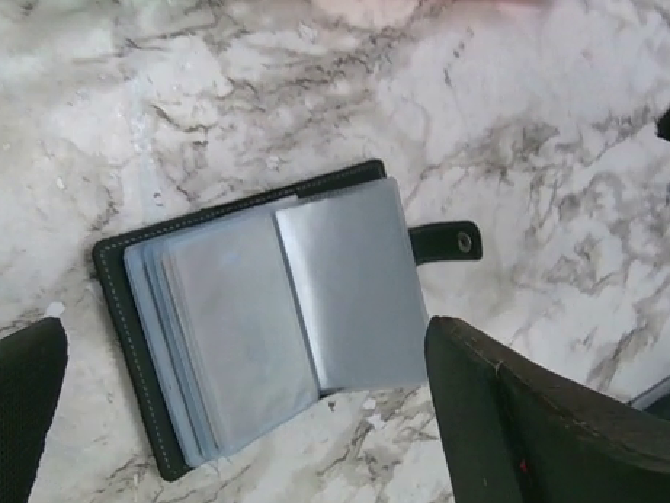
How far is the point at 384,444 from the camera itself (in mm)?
339

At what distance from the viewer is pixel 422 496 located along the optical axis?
357 millimetres

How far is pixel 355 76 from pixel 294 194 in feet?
0.253

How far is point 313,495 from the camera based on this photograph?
0.310 metres

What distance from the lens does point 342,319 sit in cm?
30.1

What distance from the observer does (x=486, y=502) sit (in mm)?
115

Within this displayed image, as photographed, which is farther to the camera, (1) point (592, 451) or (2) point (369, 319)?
(2) point (369, 319)

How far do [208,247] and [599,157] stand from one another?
32.6 centimetres

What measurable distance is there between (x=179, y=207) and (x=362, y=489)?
176 mm

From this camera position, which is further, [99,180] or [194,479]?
[194,479]

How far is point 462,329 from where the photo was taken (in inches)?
5.30

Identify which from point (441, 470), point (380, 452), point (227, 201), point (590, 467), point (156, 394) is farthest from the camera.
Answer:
point (441, 470)

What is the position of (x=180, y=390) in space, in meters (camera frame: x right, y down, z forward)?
(-0.063, 0.057, 0.253)

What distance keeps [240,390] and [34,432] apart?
14.7 centimetres

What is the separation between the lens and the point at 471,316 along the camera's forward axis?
15.08 inches

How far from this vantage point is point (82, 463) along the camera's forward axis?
0.240 meters

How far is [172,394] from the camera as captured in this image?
9.90 inches

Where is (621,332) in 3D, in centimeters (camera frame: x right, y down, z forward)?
(21.0, 6.0, 48.6)

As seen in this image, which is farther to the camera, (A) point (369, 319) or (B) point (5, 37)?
(A) point (369, 319)

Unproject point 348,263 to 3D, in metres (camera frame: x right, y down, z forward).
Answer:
(0.005, 0.006, 0.299)

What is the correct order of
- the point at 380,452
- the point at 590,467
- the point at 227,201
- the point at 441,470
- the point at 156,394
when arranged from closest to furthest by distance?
the point at 590,467
the point at 156,394
the point at 227,201
the point at 380,452
the point at 441,470

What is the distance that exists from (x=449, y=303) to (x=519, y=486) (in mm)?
274

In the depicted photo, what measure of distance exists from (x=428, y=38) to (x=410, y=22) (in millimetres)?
15
